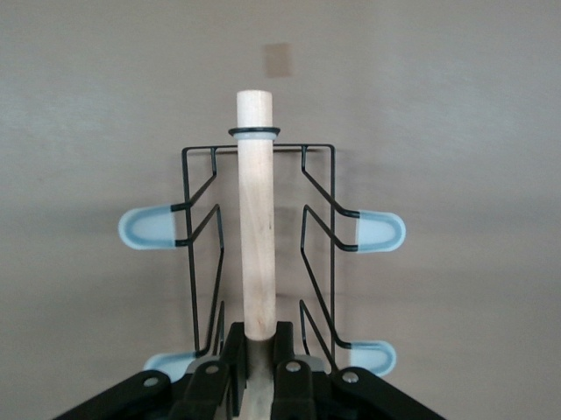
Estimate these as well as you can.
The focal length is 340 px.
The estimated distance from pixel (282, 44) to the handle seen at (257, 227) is 0.234 m.
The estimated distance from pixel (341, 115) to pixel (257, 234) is 0.216 m.
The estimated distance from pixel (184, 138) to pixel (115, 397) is 0.255 m.
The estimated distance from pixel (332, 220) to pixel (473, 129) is 0.158 m.
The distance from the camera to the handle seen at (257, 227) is 0.136 m.
